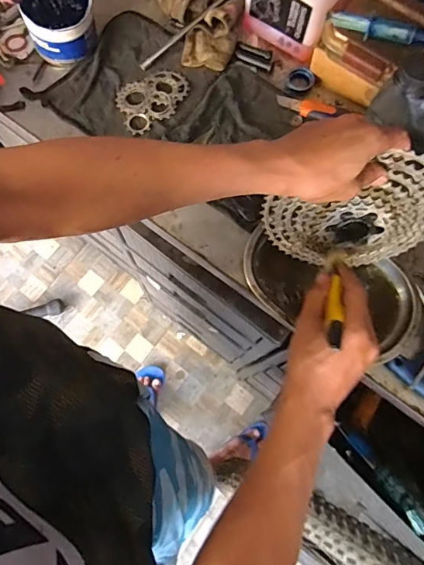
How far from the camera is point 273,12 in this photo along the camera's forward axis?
613 millimetres

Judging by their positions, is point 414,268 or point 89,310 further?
point 89,310

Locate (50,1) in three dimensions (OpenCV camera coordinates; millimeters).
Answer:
(-239, -418, 613)

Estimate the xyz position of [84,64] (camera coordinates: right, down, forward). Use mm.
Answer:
(-198, -340, 657)

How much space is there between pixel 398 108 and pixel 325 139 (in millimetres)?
159

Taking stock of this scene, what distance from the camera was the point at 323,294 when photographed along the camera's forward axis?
487mm

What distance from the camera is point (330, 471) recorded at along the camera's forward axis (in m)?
1.30

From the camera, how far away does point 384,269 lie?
1.945ft

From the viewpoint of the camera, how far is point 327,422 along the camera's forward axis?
455 millimetres

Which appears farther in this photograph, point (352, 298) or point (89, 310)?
point (89, 310)

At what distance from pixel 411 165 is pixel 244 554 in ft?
1.25

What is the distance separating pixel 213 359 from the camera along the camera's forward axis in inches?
54.68

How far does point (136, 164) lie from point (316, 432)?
29.7 cm

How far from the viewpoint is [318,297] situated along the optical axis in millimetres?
485

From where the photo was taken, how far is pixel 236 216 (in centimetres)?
61.4

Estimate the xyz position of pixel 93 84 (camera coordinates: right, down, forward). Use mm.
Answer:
(-182, -305, 651)

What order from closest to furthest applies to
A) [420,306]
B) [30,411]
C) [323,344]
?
1. [30,411]
2. [323,344]
3. [420,306]

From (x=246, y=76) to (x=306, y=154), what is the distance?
13.72 inches

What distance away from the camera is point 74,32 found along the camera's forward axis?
23.39 inches

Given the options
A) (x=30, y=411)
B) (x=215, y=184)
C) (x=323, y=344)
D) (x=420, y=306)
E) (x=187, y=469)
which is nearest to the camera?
(x=30, y=411)

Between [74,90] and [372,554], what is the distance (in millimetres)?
810

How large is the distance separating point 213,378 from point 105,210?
3.525ft

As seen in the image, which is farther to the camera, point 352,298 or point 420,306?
point 420,306
